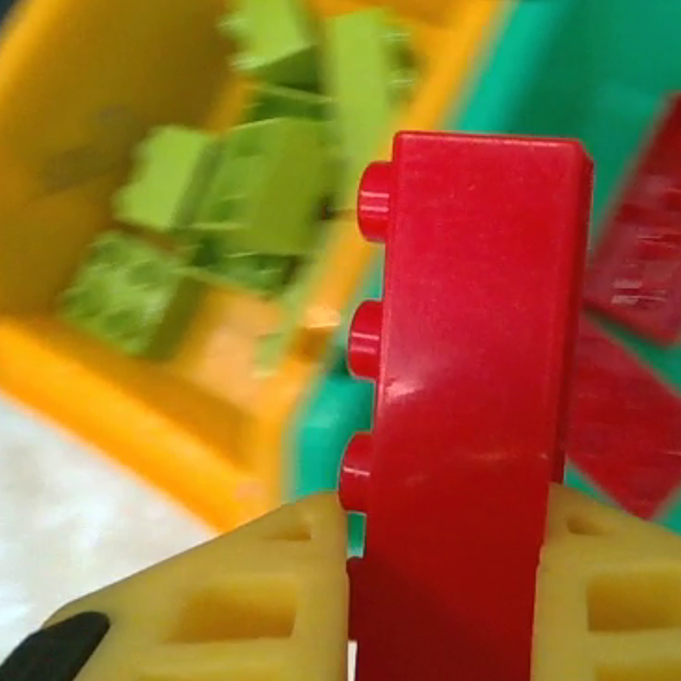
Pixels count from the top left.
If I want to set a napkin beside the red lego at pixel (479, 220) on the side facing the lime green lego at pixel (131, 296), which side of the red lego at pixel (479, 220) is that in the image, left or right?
left

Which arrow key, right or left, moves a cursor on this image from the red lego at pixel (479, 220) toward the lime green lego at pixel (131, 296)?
left

